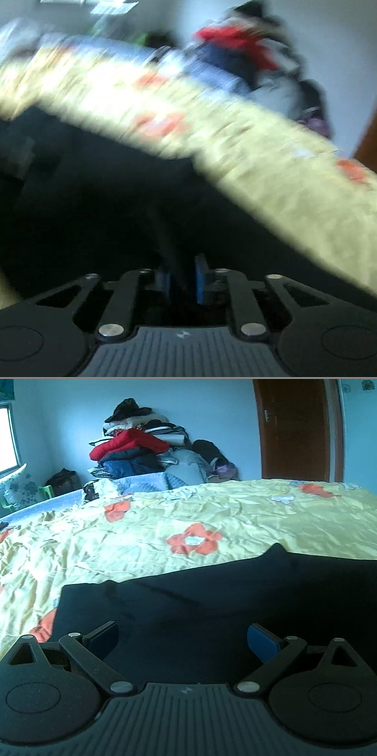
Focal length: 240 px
Seen from the camera, the surface at (107, 7) lies at a depth of 1772 mm.
From the lens, the surface at (179, 68) is about 929 mm away.
Straight-line distance, the surface at (107, 7) to the surface at (179, 68): 1701 mm.
